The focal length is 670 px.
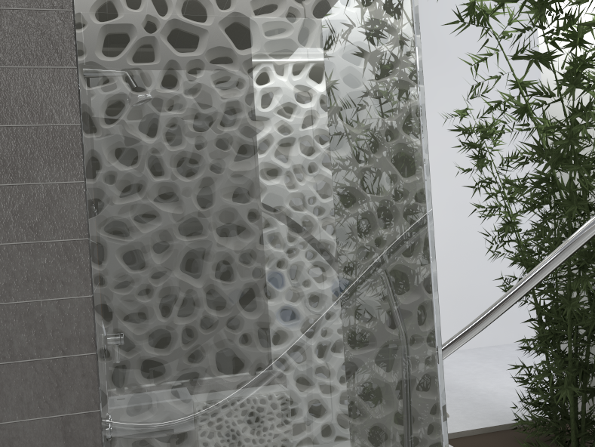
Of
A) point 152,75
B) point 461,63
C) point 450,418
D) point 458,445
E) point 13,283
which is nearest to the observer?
point 13,283

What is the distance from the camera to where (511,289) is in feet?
9.16

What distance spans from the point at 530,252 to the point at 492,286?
4.90m

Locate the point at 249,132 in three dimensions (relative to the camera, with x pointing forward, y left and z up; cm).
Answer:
(168, 12, 23)

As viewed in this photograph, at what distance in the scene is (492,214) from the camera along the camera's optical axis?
5728 mm

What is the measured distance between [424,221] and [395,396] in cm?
47

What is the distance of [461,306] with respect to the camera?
948 centimetres

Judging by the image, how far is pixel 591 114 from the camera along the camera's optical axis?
358 cm

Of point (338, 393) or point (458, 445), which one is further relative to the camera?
point (458, 445)

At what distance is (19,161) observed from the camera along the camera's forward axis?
5.02 feet

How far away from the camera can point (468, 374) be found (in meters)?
7.82

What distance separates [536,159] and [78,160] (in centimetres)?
391

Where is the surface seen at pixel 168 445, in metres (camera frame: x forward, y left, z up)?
(1.59, 0.31, -0.53)

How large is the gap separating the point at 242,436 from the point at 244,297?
13.4 inches

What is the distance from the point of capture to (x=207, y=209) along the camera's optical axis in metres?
1.64

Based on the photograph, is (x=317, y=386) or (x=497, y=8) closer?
(x=317, y=386)

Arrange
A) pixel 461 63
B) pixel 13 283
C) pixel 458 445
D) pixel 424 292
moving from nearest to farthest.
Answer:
pixel 13 283 < pixel 424 292 < pixel 458 445 < pixel 461 63

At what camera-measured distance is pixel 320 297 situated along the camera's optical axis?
1.71 meters

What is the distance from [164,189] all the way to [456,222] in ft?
27.3

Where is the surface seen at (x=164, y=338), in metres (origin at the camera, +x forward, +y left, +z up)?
(1.60, 0.32, -0.28)

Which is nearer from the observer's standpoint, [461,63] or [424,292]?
[424,292]

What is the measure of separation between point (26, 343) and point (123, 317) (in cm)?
22

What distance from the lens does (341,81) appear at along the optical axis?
1.75 metres
